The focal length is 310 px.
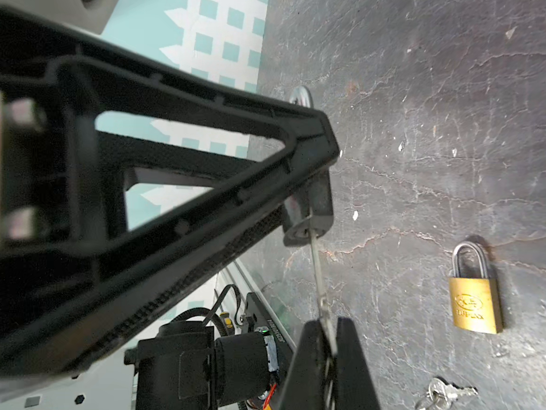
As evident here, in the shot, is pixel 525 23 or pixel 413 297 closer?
pixel 525 23

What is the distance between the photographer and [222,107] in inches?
3.33

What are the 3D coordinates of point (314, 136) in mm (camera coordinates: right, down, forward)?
(13, -19, 89)

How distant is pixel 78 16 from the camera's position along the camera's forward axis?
12.0cm

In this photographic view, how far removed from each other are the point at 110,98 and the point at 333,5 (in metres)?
0.315

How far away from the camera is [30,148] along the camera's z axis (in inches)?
2.74

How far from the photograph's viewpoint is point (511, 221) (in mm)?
143

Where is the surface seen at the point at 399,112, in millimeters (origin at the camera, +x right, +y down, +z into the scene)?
(96, -66, 219)

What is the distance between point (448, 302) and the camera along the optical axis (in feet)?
0.586

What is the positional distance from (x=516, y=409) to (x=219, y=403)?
0.910 feet

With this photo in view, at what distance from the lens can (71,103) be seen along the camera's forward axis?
7.5cm

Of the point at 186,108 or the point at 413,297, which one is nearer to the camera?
the point at 186,108

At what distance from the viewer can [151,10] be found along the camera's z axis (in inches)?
21.53

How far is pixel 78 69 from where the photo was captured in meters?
0.073

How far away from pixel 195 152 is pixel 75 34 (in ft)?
0.166

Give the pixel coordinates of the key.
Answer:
[318,274]

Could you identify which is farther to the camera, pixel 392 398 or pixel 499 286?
pixel 392 398

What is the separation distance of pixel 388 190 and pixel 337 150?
0.516ft
